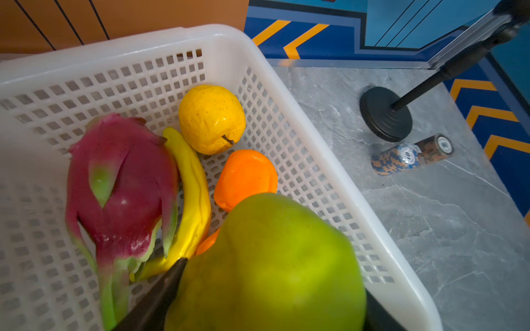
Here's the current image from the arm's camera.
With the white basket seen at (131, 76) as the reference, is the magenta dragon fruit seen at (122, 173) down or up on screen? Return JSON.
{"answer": "down"}

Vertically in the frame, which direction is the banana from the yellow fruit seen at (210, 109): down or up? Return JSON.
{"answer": "down"}

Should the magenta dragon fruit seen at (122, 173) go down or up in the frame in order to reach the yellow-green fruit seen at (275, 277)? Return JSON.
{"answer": "down"}

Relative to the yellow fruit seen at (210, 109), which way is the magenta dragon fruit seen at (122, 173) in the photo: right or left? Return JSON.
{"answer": "left"}

